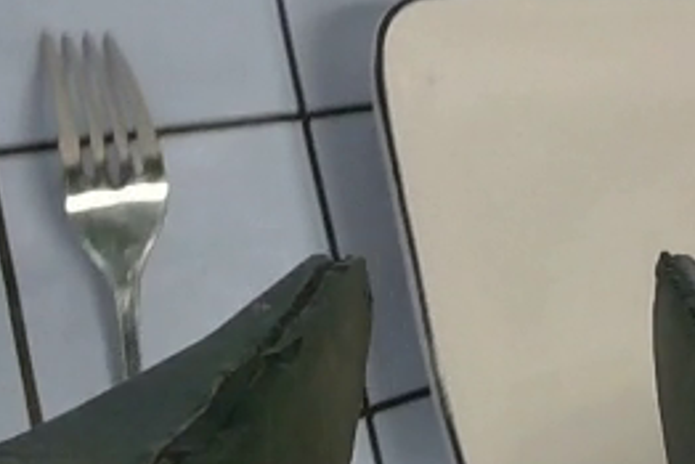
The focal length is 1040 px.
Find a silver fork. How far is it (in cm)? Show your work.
Location: (107, 136)
Edges: (92, 36), (140, 353)
Apparent span = sqrt((140 - 92)**2 + (353 - 36)**2) = 321 px
Real span ~ 7.7 cm
Depth = focal length * real span / apparent span = 1040 * 7.7 / 321 = 24.9 cm
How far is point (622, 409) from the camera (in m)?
0.32
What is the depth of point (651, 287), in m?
0.34
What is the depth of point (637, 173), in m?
0.35
